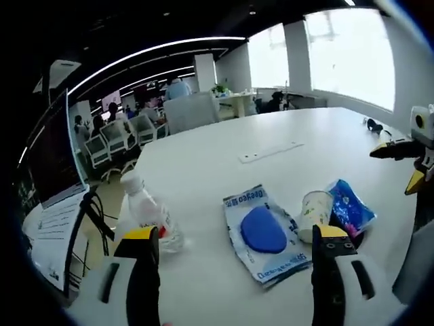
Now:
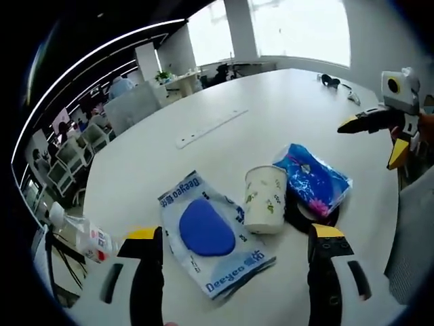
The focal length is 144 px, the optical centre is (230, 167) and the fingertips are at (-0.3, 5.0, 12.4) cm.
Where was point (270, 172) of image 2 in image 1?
[325, 196]
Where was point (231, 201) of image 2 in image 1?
[287, 213]
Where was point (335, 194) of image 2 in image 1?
[363, 222]
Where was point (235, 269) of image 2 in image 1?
[283, 264]
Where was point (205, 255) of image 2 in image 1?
[259, 250]
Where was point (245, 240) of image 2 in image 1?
[294, 244]
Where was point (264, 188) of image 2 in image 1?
[320, 206]
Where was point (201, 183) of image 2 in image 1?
[264, 195]
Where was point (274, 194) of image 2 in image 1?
[325, 212]
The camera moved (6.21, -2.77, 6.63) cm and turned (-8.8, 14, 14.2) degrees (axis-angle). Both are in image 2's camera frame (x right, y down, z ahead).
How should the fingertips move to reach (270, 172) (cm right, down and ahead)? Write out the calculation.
Same point in image 1: (325, 196)
Lens distortion: significant, but it mostly cancels in the depth
With the camera's turn undone = (325, 196) rotated by (8.8, -14, -14.2) degrees = (282, 155)
Parallax in y = 155 - 172 = -17 px
Pixels from centre = 155 - 167 = -12 px
Depth = (focal length × move down - pixels from centre × move ahead) / parallax = (144 × (-2.77) - (-12) × 6.63) / (-17) = (-398.88 - (-79.56)) / (-17) = -319.32 / (-17) = 18.8 cm
Right of the camera = (x - centre x) × depth / focal length = (270 - 230) × 18.8 / 144 = 5.2 cm
Down from the camera = (y - centre y) × depth / focal length = (172 - 167) × 18.8 / 144 = 0.7 cm
From the fingertips = (right, down, depth) - fingertips = (5.2, 0.7, 18.8) - (-0.3, 5.0, 12.4) = (5.5, -4.3, 6.4) cm
Between the fingers? no
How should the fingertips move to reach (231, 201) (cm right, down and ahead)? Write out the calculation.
Same point in image 1: (287, 213)
Lens distortion: too large to triangulate
Depth ≈ 23.8 cm
Right of the camera = (x - centre x) × depth / focal length = (231 - 230) × 23.8 / 144 = 0.2 cm
Down from the camera = (y - centre y) × depth / focal length = (201 - 167) × 23.8 / 144 = 5.6 cm
From the fingertips = (right, down, depth) - fingertips = (0.2, 5.6, 23.8) - (-0.3, 5.0, 12.4) = (0.5, 0.6, 11.4) cm
Between the fingers? no
